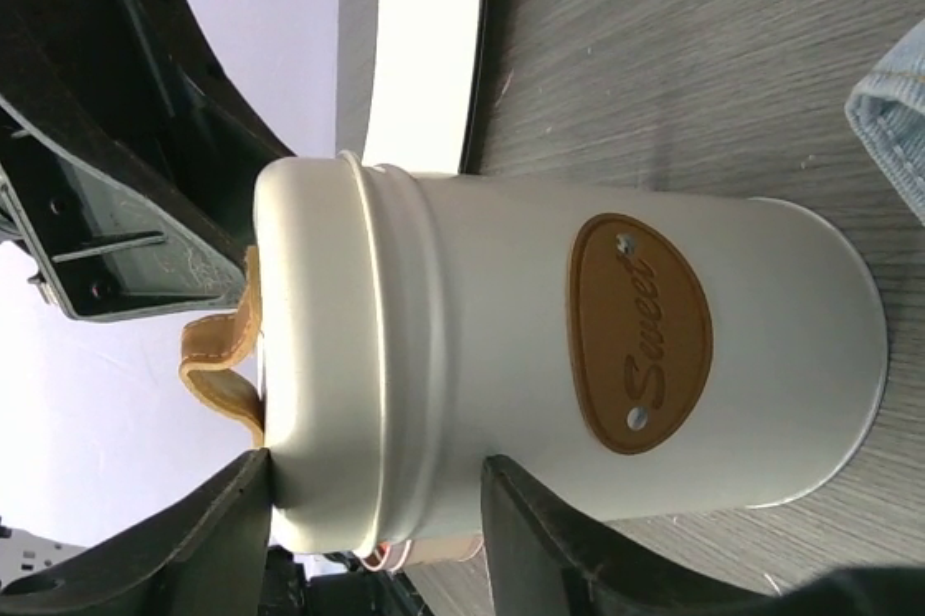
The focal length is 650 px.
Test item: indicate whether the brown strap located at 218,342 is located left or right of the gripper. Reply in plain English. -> To line up with the brown strap located at 218,342, the gripper must shift left.
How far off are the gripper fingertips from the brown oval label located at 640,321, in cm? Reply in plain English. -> The Euclidean distance from the gripper fingertips to the brown oval label located at 640,321 is 6.8 centimetres.
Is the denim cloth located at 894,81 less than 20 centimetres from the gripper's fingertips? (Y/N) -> Y.
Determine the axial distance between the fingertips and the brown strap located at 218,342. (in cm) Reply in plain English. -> The remaining forward travel before the fingers are even with the brown strap located at 218,342 is 2.5 centimetres.
